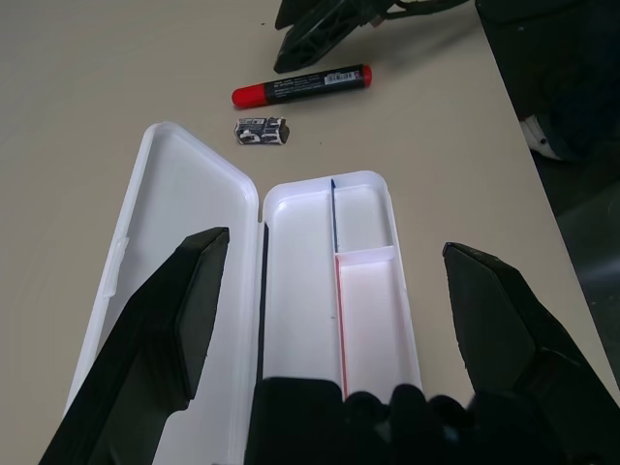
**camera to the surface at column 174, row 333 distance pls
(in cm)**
7.8 centimetres.

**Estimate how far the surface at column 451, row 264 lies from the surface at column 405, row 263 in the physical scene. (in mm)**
118 millimetres.

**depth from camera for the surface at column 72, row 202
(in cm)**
33.2 centimetres.

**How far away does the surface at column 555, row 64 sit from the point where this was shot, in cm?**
141.4 centimetres.

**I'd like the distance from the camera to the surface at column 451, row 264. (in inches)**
4.6 inches.

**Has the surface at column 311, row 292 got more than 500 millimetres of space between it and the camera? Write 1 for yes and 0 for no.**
0

